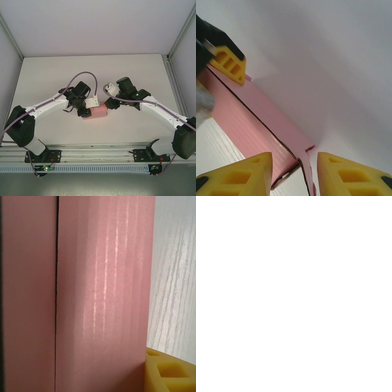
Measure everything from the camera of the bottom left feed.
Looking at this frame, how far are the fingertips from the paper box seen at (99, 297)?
0.045 m
